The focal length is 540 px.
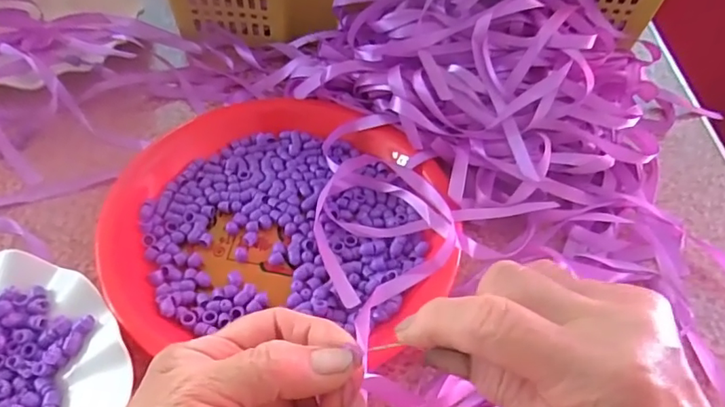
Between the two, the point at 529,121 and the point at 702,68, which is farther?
the point at 702,68

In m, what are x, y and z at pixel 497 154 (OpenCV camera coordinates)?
(0.098, -0.035, 0.389)

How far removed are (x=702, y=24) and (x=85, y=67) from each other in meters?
1.16

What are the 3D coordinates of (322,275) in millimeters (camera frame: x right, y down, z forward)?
(-26, 46, 347)

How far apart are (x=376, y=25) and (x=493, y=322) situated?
1.026 ft

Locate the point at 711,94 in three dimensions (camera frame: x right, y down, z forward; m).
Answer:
(0.721, -0.225, 1.116)

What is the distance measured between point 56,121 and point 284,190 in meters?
0.20

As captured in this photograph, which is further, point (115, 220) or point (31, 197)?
point (31, 197)

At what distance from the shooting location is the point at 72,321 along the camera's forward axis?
305mm

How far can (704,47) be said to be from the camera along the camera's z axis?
1109 millimetres

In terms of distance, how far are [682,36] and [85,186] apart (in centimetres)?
120.9

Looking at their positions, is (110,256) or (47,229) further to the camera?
(47,229)

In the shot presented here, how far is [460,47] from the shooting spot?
40.3cm

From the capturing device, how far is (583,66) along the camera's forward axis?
39.0 cm

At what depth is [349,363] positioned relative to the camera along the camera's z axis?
21.4 centimetres

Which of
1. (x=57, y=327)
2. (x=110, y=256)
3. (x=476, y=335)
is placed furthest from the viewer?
(x=110, y=256)

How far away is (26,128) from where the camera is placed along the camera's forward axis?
0.42m

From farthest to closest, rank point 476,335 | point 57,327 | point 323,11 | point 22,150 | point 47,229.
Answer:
point 323,11, point 22,150, point 47,229, point 57,327, point 476,335

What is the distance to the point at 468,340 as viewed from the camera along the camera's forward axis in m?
0.19

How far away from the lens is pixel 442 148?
397mm

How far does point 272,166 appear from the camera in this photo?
406 mm

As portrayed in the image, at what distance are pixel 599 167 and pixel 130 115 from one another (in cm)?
37.0

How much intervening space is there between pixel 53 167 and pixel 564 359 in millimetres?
386
